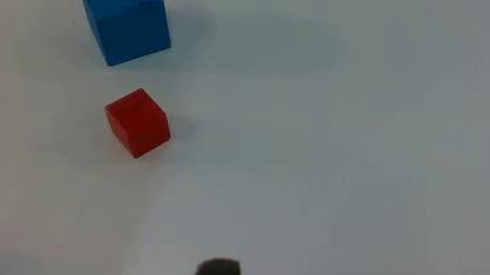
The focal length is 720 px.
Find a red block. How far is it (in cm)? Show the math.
Location: (137, 122)
Opposite edges: (124, 95), (154, 149)
Size in pixels = sqrt((154 - 124)^2 + (149 - 95)^2) = 62 px
Real size ≈ 4.0 cm
Depth = focal length * real size / size in pixels = 720 * 4.0 / 62 = 46.5 cm
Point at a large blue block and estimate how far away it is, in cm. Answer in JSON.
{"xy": [125, 11], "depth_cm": 49.5}
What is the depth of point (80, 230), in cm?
43.9
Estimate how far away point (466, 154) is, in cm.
47.4
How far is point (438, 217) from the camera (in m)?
0.443
